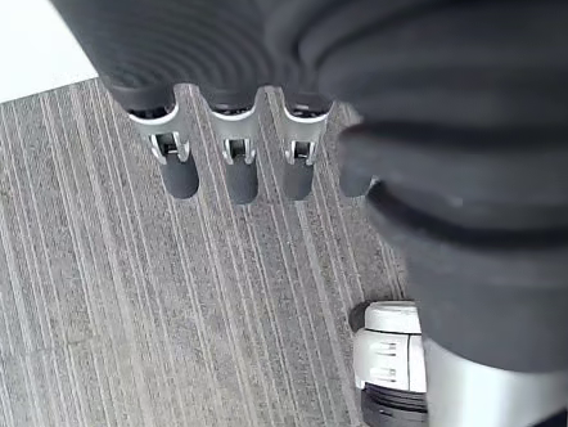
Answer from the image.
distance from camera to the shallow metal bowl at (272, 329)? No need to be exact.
I can't find the shallow metal bowl in this picture.
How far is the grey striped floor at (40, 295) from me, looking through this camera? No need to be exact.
24in
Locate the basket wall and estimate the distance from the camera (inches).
I can't tell, because I don't see any basket wall.
